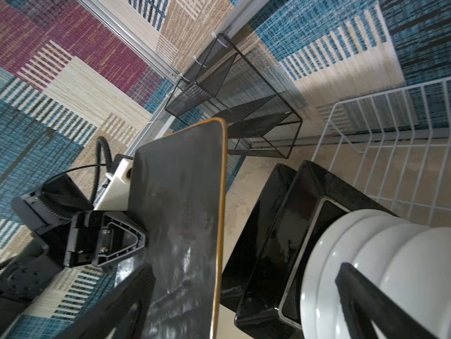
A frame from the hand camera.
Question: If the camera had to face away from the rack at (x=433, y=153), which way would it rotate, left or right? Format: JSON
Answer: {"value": "left"}

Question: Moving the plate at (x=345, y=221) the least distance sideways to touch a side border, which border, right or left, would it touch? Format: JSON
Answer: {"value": "right"}

